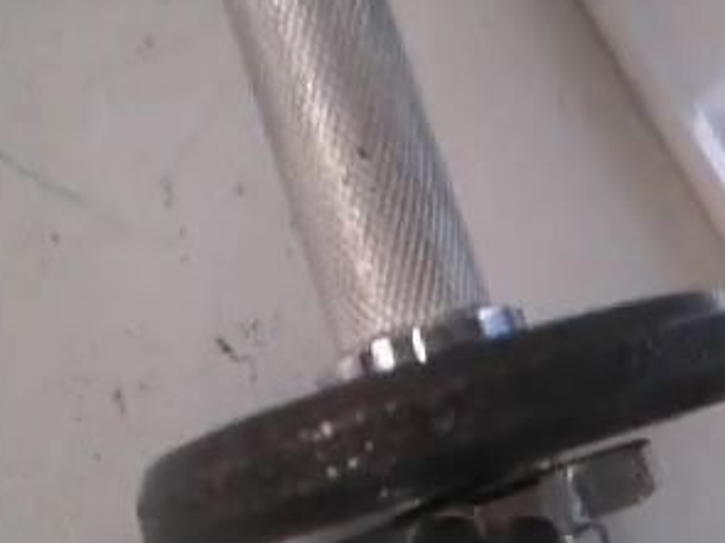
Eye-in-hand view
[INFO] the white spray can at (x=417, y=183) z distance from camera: Not visible
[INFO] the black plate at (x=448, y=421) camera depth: 0.12 metres
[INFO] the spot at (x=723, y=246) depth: 0.26 metres
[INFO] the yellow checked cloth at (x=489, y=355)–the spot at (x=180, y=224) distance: Can't see any yellow checked cloth
